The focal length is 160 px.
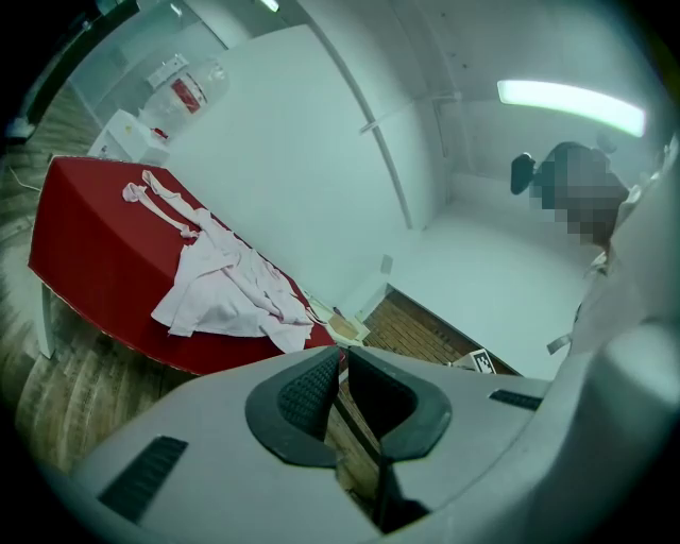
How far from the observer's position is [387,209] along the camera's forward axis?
5.222 ft

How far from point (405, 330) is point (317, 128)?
1.969m

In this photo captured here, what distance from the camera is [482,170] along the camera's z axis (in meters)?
1.434

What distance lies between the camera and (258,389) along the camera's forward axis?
0.184 feet

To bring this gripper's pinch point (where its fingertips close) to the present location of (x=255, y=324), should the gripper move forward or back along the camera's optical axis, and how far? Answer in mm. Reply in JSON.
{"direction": "forward", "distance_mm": 289}

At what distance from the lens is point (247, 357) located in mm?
416

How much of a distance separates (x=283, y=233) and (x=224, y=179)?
0.525m

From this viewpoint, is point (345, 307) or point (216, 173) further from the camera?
point (345, 307)

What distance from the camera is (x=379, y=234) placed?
5.531 ft

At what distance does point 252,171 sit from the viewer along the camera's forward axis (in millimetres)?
823

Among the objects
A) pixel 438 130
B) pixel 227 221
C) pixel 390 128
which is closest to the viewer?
pixel 227 221

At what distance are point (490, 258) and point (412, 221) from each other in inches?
38.61

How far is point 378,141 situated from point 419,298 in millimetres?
1554

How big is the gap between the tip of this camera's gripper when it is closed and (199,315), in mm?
376

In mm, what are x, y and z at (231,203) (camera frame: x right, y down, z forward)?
(-705, -406, 833)

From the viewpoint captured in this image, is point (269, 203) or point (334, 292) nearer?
point (269, 203)

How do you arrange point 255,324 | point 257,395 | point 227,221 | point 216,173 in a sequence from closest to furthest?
point 257,395 → point 255,324 → point 216,173 → point 227,221

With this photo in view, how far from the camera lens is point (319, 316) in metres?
1.031

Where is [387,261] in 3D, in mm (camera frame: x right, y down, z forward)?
(492, -81, 1835)

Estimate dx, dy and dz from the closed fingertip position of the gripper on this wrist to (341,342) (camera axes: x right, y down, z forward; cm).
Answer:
(-3.1, 42.5, 87.4)

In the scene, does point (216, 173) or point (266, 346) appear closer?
point (266, 346)

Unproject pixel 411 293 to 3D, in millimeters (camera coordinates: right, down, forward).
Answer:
(713, 268, 1639)

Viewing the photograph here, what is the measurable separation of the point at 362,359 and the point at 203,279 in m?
0.406

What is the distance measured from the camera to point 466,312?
127.2 cm

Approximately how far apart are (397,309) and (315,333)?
1305mm

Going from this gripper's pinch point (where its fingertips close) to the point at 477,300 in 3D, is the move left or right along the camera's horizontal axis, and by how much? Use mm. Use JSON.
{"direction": "right", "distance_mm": 1262}

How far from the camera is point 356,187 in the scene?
50.60 inches
